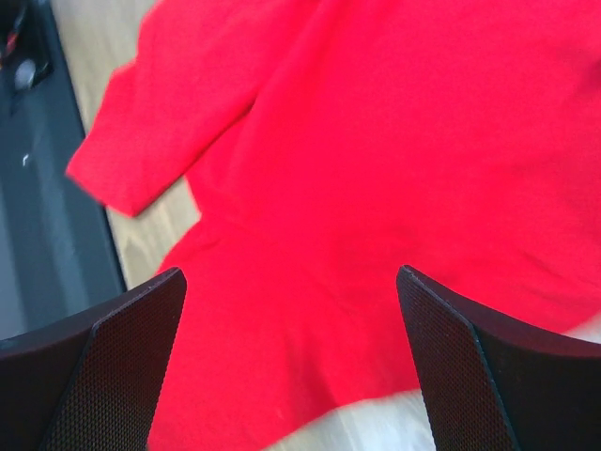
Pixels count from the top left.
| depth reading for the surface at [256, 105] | 11.1 inches |
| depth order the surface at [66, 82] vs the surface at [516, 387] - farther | the surface at [66, 82] |
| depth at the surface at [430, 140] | 9.9 inches |
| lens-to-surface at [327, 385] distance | 10.1 inches |
